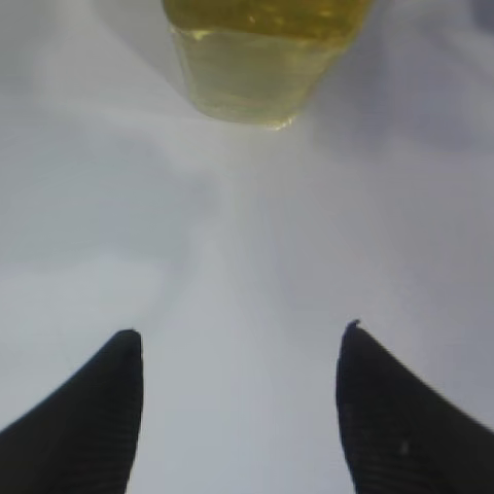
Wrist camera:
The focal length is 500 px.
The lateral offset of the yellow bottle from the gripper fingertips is 0.004 metres right.
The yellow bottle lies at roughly 0.152 metres from the camera.
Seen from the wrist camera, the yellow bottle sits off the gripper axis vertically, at 0.067 metres up.
